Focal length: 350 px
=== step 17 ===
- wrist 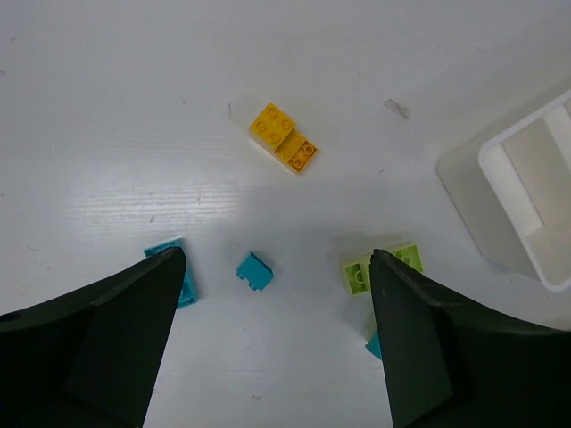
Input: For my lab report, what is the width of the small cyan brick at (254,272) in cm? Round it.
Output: 3 centimetres
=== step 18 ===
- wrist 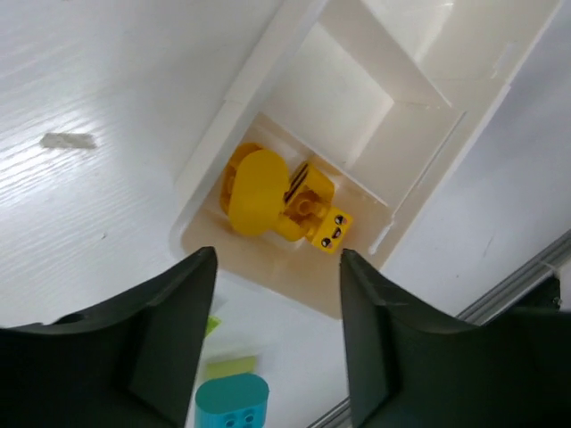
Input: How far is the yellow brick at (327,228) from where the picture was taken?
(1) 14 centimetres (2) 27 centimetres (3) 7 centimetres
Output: (2) 27 centimetres
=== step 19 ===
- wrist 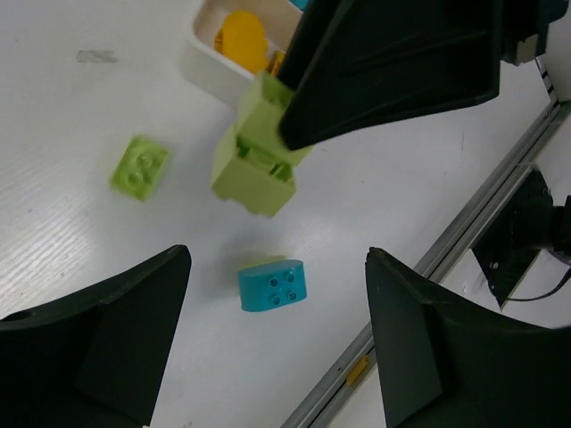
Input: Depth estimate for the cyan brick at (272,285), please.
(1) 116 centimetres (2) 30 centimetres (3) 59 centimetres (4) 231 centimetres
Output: (2) 30 centimetres
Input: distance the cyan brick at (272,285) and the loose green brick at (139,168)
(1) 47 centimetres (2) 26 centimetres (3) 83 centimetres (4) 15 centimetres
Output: (4) 15 centimetres
